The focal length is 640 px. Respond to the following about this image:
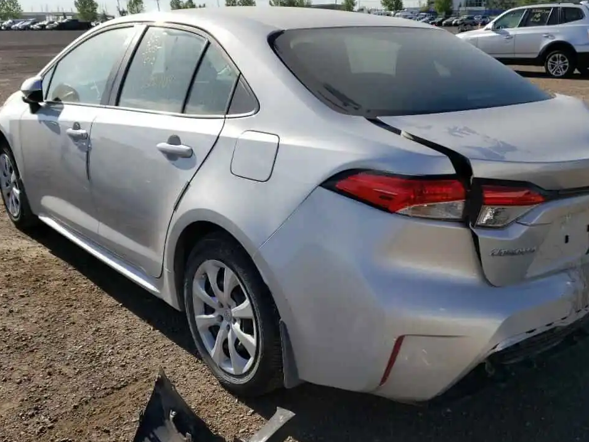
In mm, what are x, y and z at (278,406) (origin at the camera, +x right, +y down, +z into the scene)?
(-69, 822, 2869)

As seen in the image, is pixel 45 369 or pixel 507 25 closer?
pixel 45 369

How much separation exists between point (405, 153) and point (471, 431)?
127 centimetres

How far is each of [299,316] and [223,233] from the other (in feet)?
1.77

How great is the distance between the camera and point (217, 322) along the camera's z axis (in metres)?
2.93

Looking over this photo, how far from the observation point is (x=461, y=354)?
221 centimetres

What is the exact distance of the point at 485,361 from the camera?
2269mm

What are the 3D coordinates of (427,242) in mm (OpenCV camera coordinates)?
(452, 73, 2165)

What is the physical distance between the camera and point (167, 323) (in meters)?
3.64

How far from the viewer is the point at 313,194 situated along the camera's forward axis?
7.60ft

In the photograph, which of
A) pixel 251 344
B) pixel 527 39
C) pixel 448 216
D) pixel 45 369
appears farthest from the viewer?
pixel 527 39

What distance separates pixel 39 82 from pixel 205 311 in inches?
89.0

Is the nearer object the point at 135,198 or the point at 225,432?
the point at 225,432

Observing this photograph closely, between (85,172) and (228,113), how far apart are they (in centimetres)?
127

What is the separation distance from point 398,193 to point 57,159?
2594 millimetres

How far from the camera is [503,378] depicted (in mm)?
2426

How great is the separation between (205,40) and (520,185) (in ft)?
5.54

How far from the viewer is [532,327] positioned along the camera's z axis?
2.28m

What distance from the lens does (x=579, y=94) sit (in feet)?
40.3

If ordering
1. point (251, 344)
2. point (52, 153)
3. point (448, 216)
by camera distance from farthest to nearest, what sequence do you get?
point (52, 153)
point (251, 344)
point (448, 216)

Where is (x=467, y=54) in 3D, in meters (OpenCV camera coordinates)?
(0.90, -0.86, 3.30)

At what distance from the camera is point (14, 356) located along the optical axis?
3.33 m

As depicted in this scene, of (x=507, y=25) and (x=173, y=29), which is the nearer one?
(x=173, y=29)
